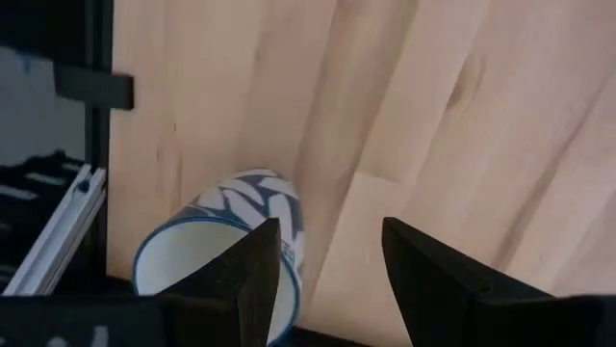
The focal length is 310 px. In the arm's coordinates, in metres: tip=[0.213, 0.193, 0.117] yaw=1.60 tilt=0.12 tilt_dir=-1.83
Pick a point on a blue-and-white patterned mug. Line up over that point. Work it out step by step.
Blue-and-white patterned mug: pixel (253, 197)
Going straight down, the gripper lands at: (340, 144)
Error right in the picture ≈ -0.045 m
Error up in the picture ≈ -0.015 m
Picture right, in the arm's axes = (cos(yaw), sin(yaw)) = (cos(1.60), sin(1.60)) = (-0.029, 1.000)
Picture up, in the arm's axes = (-sin(yaw), cos(yaw)) = (-1.000, -0.029)
Move = error right × picture right + error up × picture up = -0.045 × (-0.029, 1.000) + (-0.015) × (-1.000, -0.029) = (0.016, -0.045) m
New position = tip + move = (0.213, 0.193) + (0.016, -0.045) = (0.229, 0.148) m
Length of the move = √(0.016² + (-0.045)²) = 0.048 m
Lined up before the move (within 0.02 m)? 0.048 ≥ 0.02, so no
